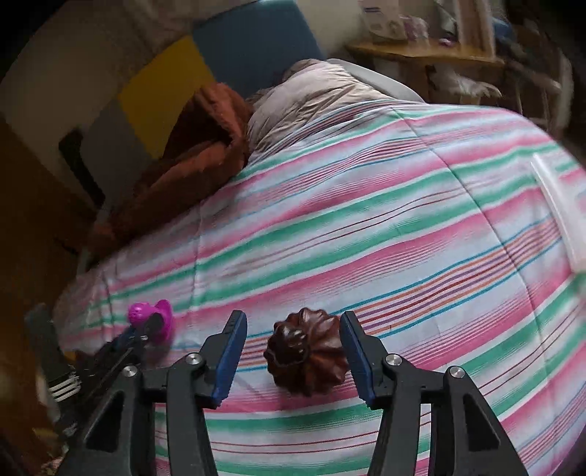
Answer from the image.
Prompt: Checking: how far is pixel (x=259, y=122) from my camera right now?
Response: 44.4 centimeters from the camera.

Prompt: Let me check the distance from pixel (x=126, y=204) to pixel (x=259, y=122).
Response: The distance is about 33.9 centimeters.

Prompt: Does pixel (x=126, y=204) fall at a range of less than 23 centimeters from the camera?
Response: no

